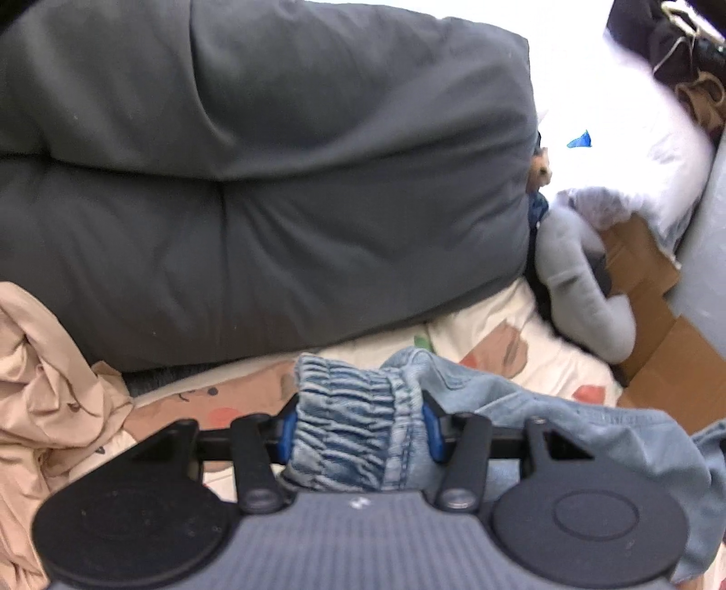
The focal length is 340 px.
Query: Give me the depth of the spot at column 157, row 135.
Result: 169 millimetres
Query: Depth of the spot at column 368, row 309 minus depth of the spot at column 227, row 126?
Result: 126 millimetres
Query: Distance, the spot at column 192, row 223 to the spot at column 479, row 180?
Result: 254 millimetres
Query: Estimate depth: the spot at column 479, row 180.
Result: 290 millimetres
Query: From this vantage point, how far off is the spot at column 517, row 144?
Result: 283 millimetres
Query: What is the depth value of the spot at column 192, row 223?
Result: 214 millimetres
